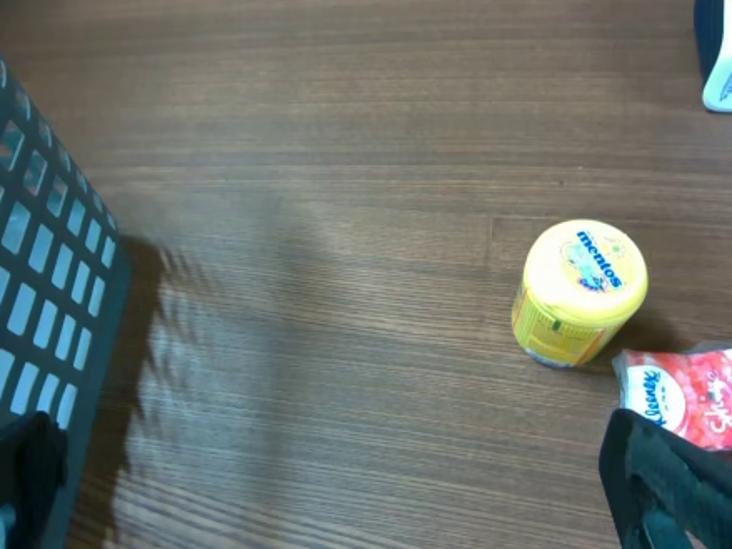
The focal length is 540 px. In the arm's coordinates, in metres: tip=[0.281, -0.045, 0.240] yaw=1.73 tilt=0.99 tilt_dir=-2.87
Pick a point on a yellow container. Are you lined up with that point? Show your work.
Yellow container: at (582, 292)
Going straight down, the gripper lands at: (403, 524)
Error right in the picture ~ 0.095 m
Error up in the picture ~ 0.094 m
Picture right, in the arm's axes = (cos(yaw), sin(yaw)) = (cos(1.73), sin(1.73)) = (-0.159, 0.987)
Picture up, in the arm's axes = (-sin(yaw), cos(yaw)) = (-0.987, -0.159)
Move = error right * picture right + error up * picture up = 0.095 * (-0.159, 0.987) + 0.094 * (-0.987, -0.159) = (-0.108, 0.079) m
New position = tip + move = (0.281, -0.045) + (-0.108, 0.079) = (0.173, 0.034) m
Distance to move = sqrt((-0.108)**2 + 0.079**2) = 0.134 m
Lined up (within 0.02 m)? 0.134 >= 0.02, so no
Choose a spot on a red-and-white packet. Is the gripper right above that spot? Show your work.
Red-and-white packet: at (704, 392)
Going straight down, the gripper lands at: (403, 524)
Error right in the picture ~ 0.164 m
Error up in the picture ~ 0.060 m
Picture right, in the arm's axes = (cos(yaw), sin(yaw)) = (cos(1.73), sin(1.73)) = (-0.159, 0.987)
Picture up, in the arm's axes = (-sin(yaw), cos(yaw)) = (-0.987, -0.159)
Move = error right * picture right + error up * picture up = 0.164 * (-0.159, 0.987) + 0.060 * (-0.987, -0.159) = (-0.085, 0.152) m
New position = tip + move = (0.281, -0.045) + (-0.085, 0.152) = (0.196, 0.107) m
Distance to move = sqrt((-0.085)**2 + 0.152**2) = 0.174 m
Lined up (within 0.02 m)? 0.174 >= 0.02, so no
